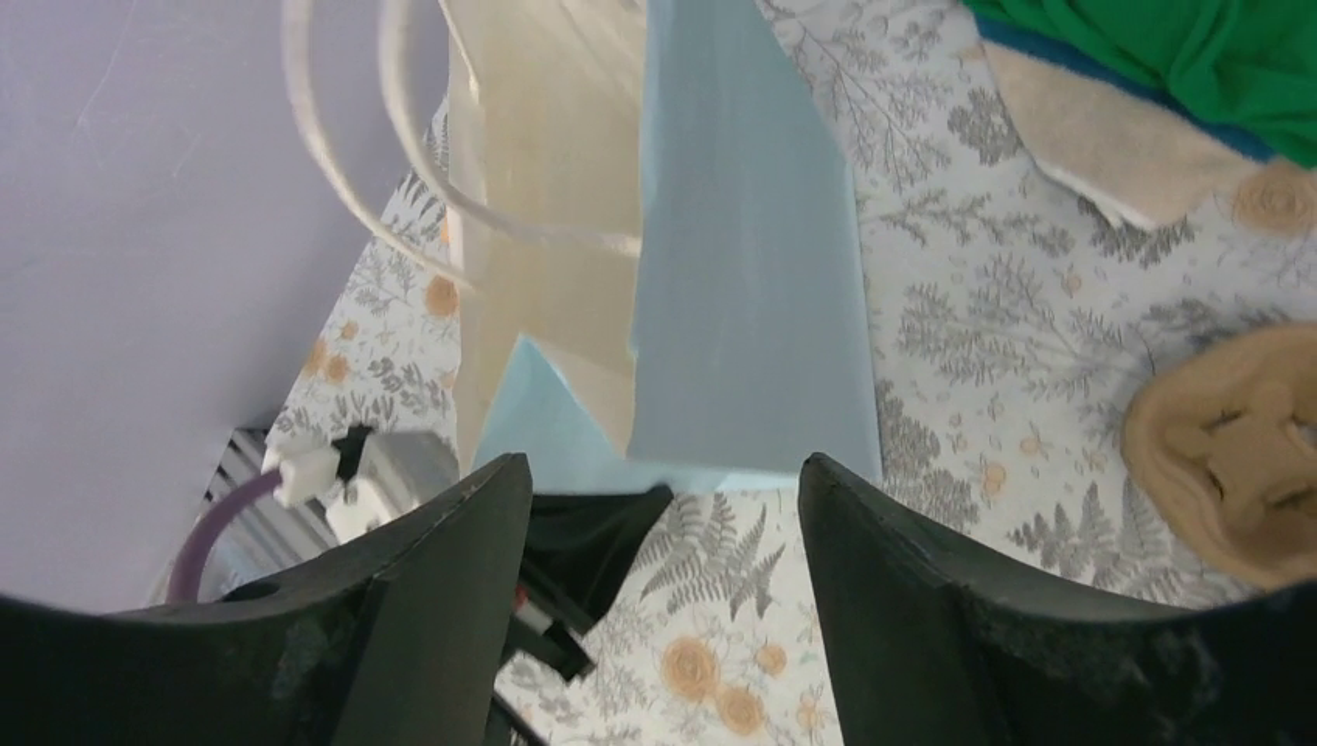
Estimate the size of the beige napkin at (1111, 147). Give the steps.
True size ≈ 13.4 cm
Edge pixels: (994, 76), (1199, 201)
Size in pixels = √((1199 - 994)² + (201 - 76)²) = 240 px
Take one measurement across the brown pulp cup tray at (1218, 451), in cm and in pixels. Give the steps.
True size ≈ 10.0 cm
Edge pixels: (1219, 344), (1219, 568)
Size in pixels = 568 - 344 = 224 px
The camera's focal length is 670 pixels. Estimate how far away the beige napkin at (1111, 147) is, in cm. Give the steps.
Depth = focal length × true size / size in pixels = 670 × 13.4 / 240 = 37.4 cm
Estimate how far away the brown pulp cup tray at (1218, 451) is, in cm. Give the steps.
Depth = focal length × true size / size in pixels = 670 × 10.0 / 224 = 29.9 cm
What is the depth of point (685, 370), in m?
0.23
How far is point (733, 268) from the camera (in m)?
0.27
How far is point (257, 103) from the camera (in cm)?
53.9
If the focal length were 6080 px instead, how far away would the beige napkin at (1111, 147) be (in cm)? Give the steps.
Depth = focal length × true size / size in pixels = 6080 × 13.4 / 240 = 339.5 cm
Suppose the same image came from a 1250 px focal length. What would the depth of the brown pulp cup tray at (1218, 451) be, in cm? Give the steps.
Depth = focal length × true size / size in pixels = 1250 × 10.0 / 224 = 55.8 cm
